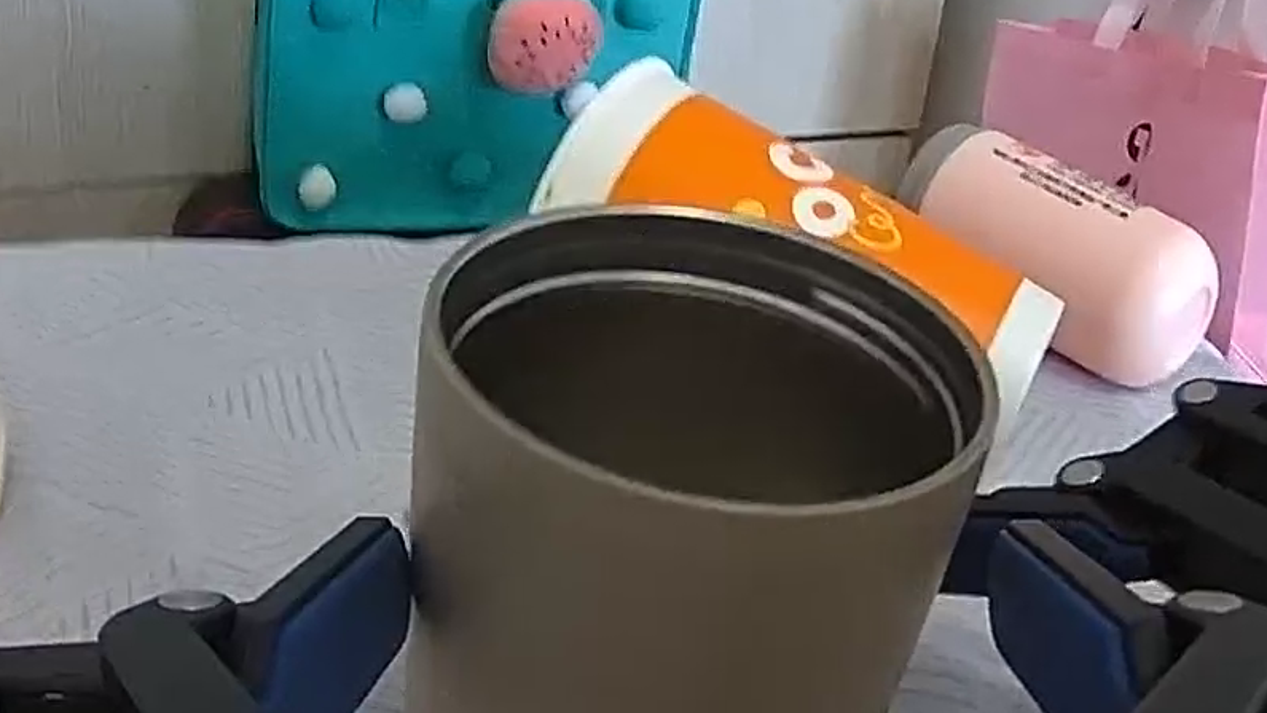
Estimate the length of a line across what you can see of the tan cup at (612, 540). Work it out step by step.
Physical size ≈ 6.2 cm
Opposite edges: (414, 536), (952, 547)
Size in the image = √((952 − 414)² + (547 − 536)²) = 538 px
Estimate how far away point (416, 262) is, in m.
0.398
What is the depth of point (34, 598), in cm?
21.7
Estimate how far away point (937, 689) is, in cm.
24.3
